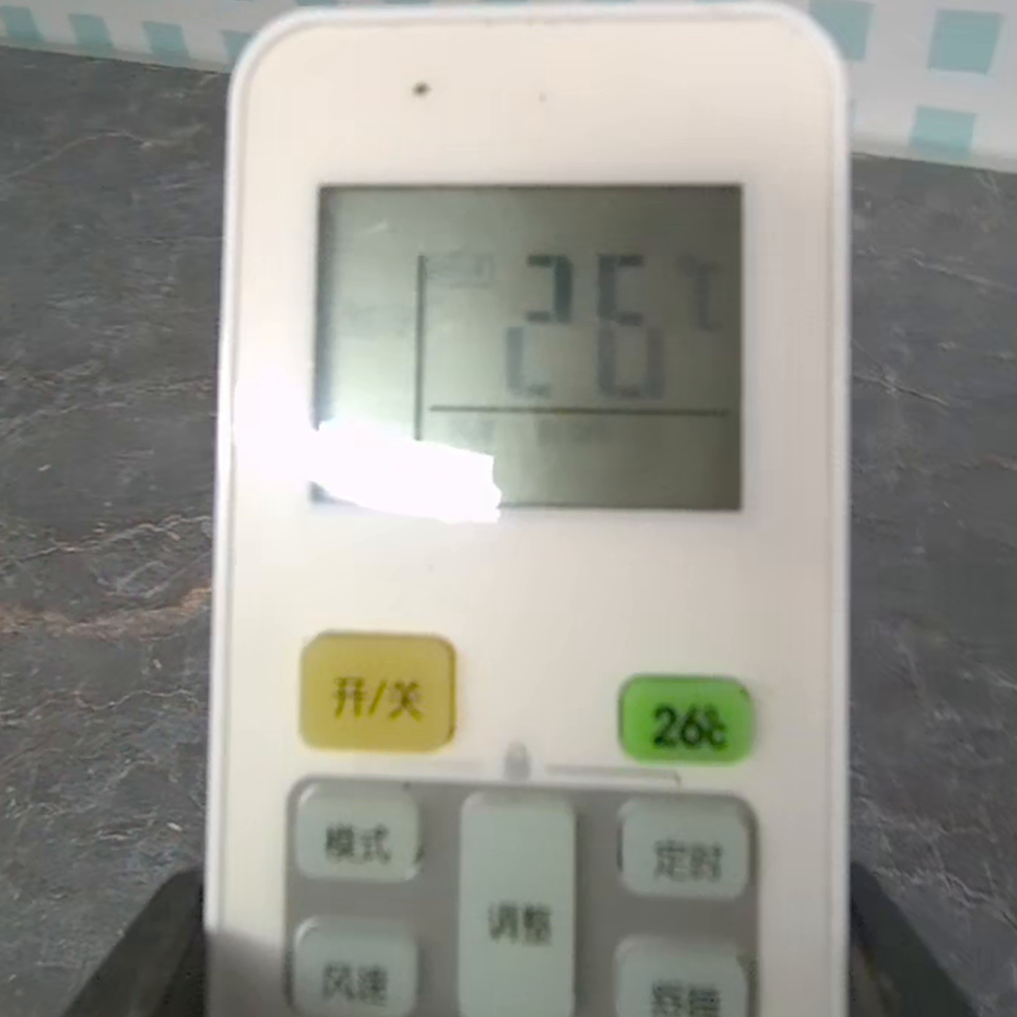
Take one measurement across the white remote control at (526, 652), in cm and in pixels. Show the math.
Physical size ≈ 5.3 cm
Opposite edges: (213, 652), (845, 652)
Size in the image = 845 − 213 = 632 px
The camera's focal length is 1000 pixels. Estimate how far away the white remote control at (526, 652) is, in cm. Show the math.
Depth = focal length × physical size / size in the image = 1000 × 5.3 / 632 = 8.4 cm
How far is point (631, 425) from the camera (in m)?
0.084
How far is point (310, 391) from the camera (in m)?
0.087
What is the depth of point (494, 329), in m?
0.085
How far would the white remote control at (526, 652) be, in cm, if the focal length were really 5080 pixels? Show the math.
Depth = focal length × physical size / size in the image = 5080 × 5.3 / 632 = 42.6 cm
